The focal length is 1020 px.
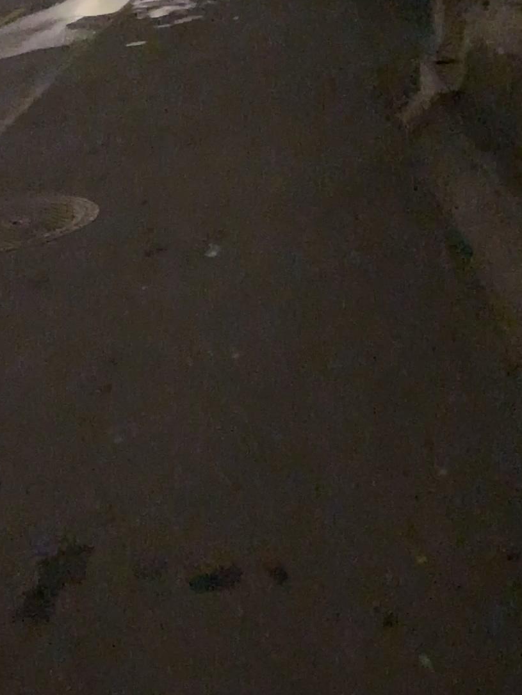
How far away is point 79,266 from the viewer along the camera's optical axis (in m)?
3.92

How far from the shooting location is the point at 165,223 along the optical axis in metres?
4.28

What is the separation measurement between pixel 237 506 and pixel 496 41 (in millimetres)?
2135

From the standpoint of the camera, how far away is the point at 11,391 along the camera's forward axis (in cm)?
301

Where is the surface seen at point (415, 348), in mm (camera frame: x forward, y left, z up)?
(2962, -449, -2)

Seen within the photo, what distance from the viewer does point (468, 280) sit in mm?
3252

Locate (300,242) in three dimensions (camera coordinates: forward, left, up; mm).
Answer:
(3869, -148, 398)

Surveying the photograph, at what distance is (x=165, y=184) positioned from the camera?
479 centimetres

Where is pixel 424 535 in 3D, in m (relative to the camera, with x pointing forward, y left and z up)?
(2.14, -0.35, -0.40)

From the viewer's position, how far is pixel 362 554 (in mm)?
2109

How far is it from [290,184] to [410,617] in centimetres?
288

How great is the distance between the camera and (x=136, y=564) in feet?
7.14

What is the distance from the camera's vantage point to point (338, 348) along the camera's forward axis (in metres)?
3.04

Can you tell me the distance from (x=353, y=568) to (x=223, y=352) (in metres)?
1.16

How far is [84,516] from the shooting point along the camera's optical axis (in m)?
2.37
